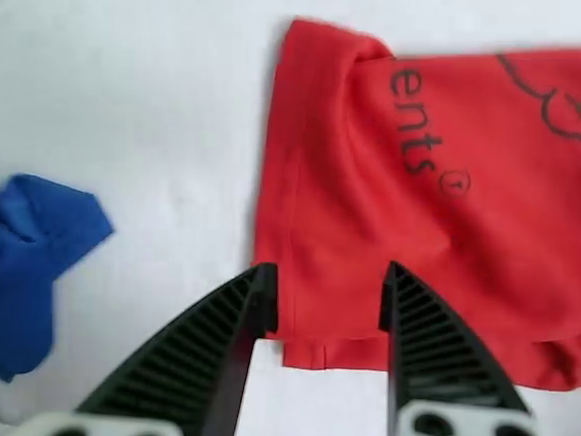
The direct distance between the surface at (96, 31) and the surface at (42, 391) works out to 0.176 m.
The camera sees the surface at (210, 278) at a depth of 0.219 m.
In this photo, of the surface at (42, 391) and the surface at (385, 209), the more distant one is the surface at (42, 391).
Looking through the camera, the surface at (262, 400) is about 0.231 m away.
